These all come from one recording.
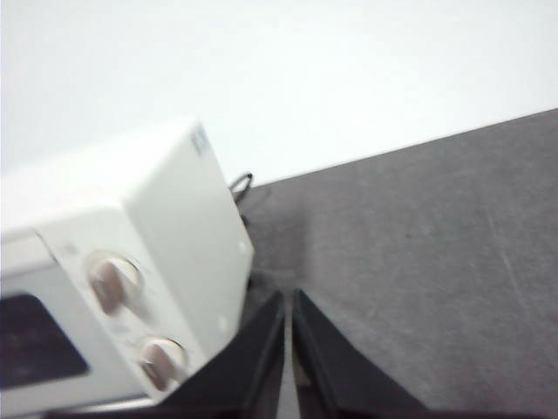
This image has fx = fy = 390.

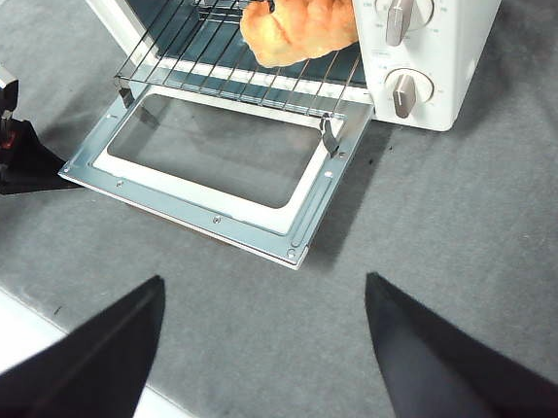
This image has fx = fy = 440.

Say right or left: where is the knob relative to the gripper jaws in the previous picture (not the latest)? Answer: Left.
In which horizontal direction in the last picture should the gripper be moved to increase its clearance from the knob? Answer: Left.
